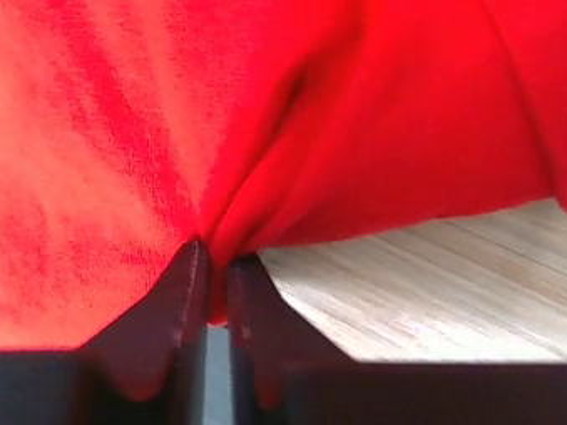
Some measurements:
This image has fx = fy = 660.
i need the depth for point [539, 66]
9.9 centimetres
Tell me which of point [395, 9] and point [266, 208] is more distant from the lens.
Point [266, 208]
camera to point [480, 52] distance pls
10.3 centimetres
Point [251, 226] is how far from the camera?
13.3 centimetres
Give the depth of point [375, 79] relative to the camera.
10.9 centimetres
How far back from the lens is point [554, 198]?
11.1 centimetres
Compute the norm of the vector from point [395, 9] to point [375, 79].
1.2 centimetres
